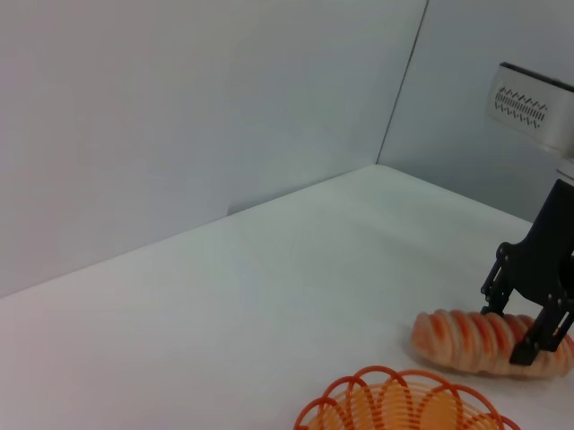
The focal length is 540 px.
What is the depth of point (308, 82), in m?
0.63
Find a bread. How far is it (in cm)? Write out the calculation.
Pixel: (467, 339)
Endpoints: (490, 374), (495, 314)
Size in the image = √((495 - 490)² + (374 - 314)²) = 60 px
Real size ≈ 4.8 cm
Depth = focal length × real size / size in the image = 540 × 4.8 / 60 = 43.2 cm
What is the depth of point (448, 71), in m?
0.84
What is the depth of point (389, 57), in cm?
78.2
